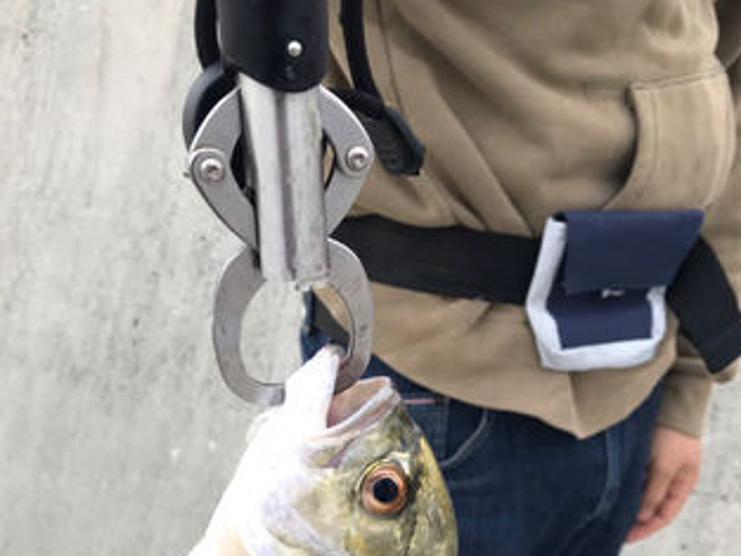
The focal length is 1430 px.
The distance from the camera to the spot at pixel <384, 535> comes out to three feet.
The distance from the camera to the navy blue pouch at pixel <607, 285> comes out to four feet.
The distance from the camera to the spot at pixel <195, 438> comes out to seven feet.
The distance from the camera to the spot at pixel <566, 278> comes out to four feet.
